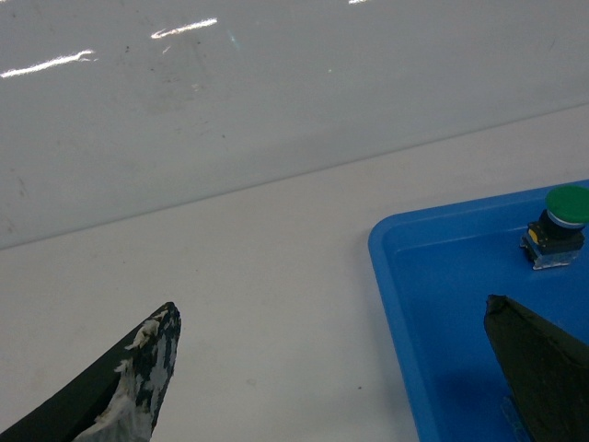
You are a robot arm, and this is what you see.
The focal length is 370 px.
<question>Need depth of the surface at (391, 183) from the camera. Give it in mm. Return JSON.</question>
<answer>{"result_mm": 444}</answer>
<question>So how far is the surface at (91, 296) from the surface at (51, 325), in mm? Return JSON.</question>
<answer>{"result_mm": 47}</answer>
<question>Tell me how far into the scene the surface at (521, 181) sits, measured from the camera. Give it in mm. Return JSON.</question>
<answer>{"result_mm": 410}</answer>
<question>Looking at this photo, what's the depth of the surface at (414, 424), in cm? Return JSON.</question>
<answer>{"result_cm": 27.5}</answer>
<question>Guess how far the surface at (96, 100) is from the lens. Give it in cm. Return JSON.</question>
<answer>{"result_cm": 42.2}</answer>
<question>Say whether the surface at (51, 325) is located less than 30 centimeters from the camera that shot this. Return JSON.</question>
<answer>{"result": false}</answer>
